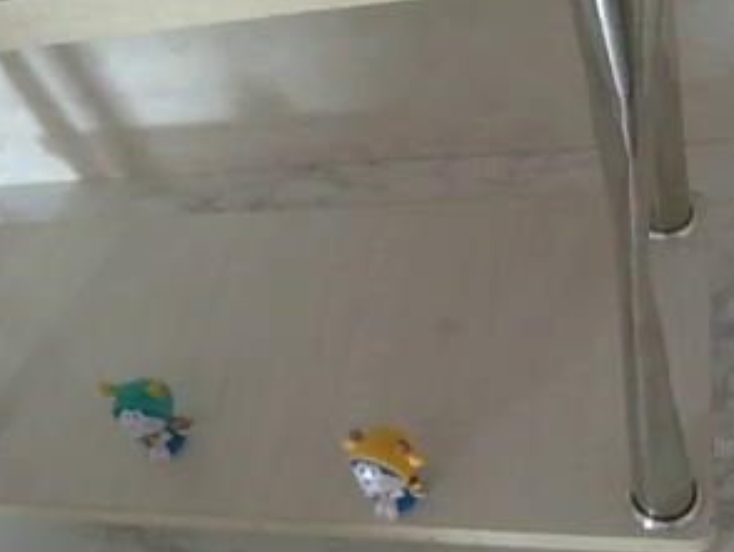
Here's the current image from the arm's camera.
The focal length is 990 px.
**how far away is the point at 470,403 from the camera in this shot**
Maybe 46.9 centimeters.

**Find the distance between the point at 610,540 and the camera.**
Roughly 41.0 centimeters from the viewpoint.

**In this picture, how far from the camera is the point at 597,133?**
25.8 centimeters from the camera.

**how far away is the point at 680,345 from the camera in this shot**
That's 45.6 centimeters.

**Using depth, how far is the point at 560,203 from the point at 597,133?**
Around 28.1 centimeters, point to point.

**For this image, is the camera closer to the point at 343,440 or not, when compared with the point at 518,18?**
Yes

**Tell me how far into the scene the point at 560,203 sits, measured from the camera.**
I'd say 53.6 centimeters.

